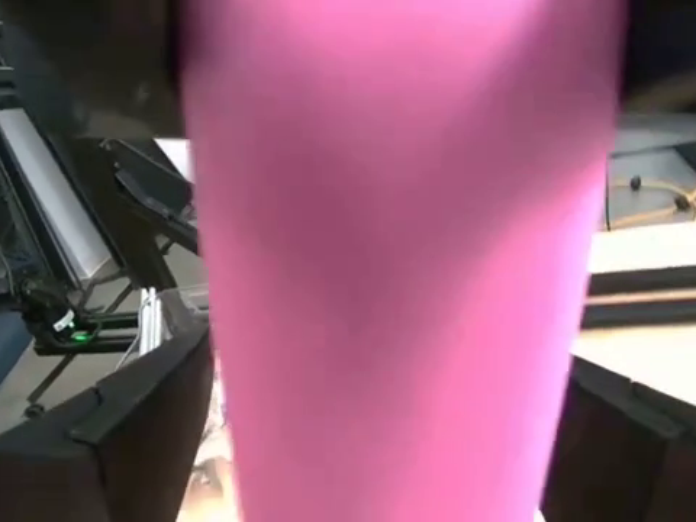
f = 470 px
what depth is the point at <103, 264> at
2785 millimeters
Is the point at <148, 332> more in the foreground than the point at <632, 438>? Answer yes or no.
no
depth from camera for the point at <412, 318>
59 millimeters
